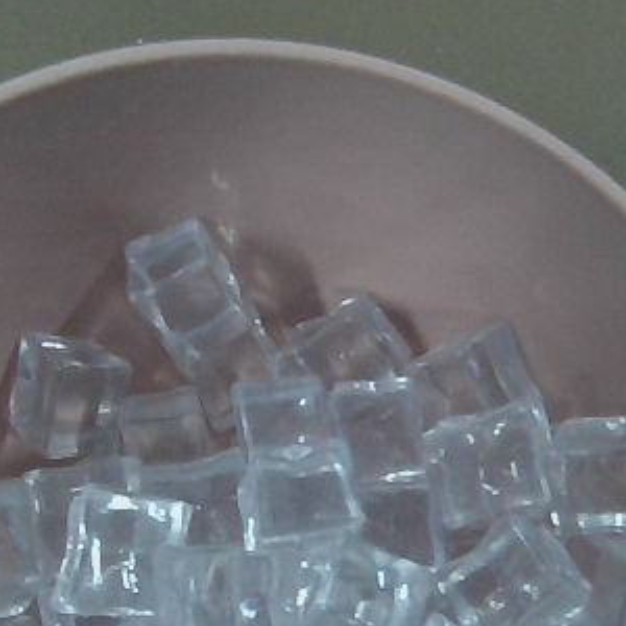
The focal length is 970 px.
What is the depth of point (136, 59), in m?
0.17
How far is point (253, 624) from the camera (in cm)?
19.1
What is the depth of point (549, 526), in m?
0.21
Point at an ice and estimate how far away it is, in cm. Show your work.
Position in the image: (67, 384)
Edges: (56, 457), (78, 338)
Span in the image = √((78 - 56)² + (457 - 338)²) = 121 px
Actual span ≈ 2.6 cm
Depth = focal length · actual span / span in the image = 970 · 2.6 / 121 = 20.8 cm
